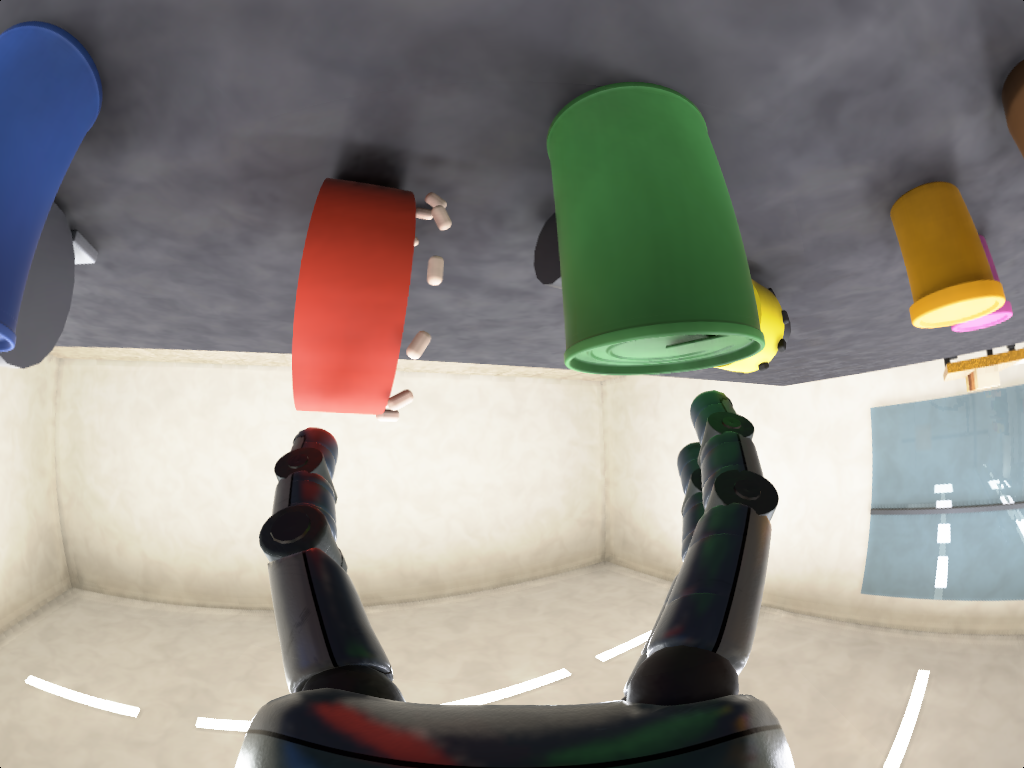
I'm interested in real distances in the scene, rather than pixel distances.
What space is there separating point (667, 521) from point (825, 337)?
5.566 meters

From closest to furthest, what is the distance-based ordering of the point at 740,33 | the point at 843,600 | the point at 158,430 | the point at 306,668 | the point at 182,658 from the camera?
1. the point at 306,668
2. the point at 740,33
3. the point at 182,658
4. the point at 843,600
5. the point at 158,430

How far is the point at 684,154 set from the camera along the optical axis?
0.303ft

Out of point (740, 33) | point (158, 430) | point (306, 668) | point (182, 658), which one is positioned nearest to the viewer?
point (306, 668)

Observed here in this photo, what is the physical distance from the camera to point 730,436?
0.084 meters

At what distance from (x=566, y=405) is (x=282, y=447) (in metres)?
4.410

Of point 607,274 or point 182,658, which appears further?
point 182,658

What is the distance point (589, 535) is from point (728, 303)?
686.2 centimetres

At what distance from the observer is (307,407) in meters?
0.134

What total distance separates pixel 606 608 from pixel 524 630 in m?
1.186

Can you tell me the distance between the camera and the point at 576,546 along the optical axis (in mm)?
6127

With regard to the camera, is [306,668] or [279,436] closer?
[306,668]

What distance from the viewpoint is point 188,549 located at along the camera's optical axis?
135.46 inches

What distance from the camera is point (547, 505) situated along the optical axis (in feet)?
19.597

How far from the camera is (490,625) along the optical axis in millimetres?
4100

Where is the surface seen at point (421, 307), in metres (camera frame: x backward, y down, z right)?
(-0.325, -0.067, -0.079)

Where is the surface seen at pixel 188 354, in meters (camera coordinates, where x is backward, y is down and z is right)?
(-3.400, -0.346, -3.798)

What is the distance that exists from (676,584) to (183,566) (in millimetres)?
5946

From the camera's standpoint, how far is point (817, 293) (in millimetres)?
274

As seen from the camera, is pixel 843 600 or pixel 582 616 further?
pixel 582 616

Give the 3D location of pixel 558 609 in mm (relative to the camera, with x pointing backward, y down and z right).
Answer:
(-4501, 2998, 618)

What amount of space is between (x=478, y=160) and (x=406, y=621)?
521.0cm

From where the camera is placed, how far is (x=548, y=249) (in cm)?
18.8
